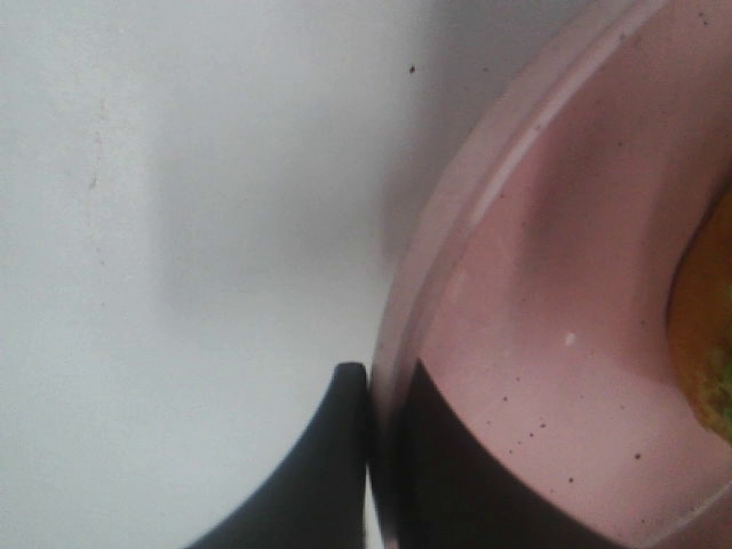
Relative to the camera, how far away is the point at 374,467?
102 mm

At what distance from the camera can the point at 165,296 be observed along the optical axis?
0.523 feet

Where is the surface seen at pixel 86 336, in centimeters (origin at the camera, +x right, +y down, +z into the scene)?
(-7.8, 2.3, 16.1)

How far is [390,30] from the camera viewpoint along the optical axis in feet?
0.450

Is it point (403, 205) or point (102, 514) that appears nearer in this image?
point (403, 205)

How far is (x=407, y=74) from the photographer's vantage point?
142 millimetres

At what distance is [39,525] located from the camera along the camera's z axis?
0.186 meters

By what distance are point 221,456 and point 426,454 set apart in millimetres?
121

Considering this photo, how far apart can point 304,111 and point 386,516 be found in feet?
0.306

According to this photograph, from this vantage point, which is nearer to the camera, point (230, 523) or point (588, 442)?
point (230, 523)

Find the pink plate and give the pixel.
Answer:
(549, 287)

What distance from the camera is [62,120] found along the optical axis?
0.136 meters

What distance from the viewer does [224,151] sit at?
144 mm

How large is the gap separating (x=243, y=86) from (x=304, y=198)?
3.2cm

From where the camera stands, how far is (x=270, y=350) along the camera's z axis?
0.169 m

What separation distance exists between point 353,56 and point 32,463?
0.154 m

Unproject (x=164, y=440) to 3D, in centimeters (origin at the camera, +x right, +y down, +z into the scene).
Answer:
(-6.3, 5.8, 17.9)
